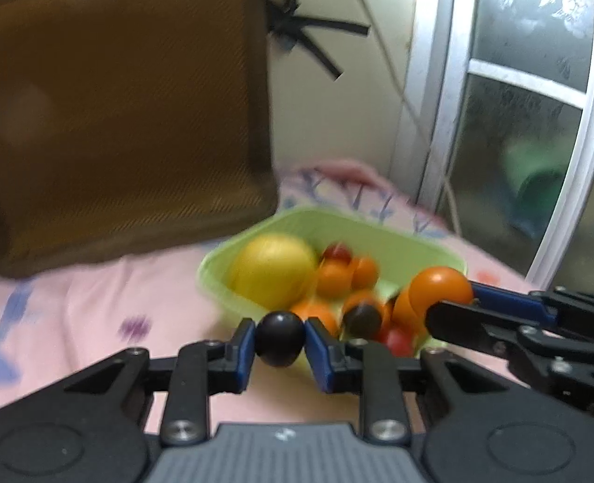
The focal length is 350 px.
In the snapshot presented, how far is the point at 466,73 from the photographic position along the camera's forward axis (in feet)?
1.571

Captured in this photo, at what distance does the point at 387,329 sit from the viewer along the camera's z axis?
0.733 ft

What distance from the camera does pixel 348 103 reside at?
49.8 cm

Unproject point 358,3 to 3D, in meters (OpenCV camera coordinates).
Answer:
(0.094, -0.349, 0.422)

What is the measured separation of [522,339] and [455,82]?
50.4cm

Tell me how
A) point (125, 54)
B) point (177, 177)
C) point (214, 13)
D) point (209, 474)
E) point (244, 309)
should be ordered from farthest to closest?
point (177, 177) > point (214, 13) > point (125, 54) > point (244, 309) > point (209, 474)

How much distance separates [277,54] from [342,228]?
0.246 meters

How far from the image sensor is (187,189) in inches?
15.75

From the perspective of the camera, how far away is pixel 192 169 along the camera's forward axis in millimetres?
394

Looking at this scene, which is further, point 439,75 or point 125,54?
point 439,75

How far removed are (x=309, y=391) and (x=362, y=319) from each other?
0.058m

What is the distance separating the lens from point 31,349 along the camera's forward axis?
194 millimetres

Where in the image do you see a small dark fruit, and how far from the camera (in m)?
(281, 339), 0.139 m

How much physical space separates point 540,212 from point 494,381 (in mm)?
491

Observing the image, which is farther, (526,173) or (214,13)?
(526,173)

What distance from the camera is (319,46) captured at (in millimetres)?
424

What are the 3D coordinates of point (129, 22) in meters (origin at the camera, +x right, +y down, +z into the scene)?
(-0.171, -0.227, 0.277)

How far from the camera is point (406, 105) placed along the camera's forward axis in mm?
550

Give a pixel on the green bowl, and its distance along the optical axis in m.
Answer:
(214, 272), 0.235 m

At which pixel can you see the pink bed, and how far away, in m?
[89, 298], 0.249 m
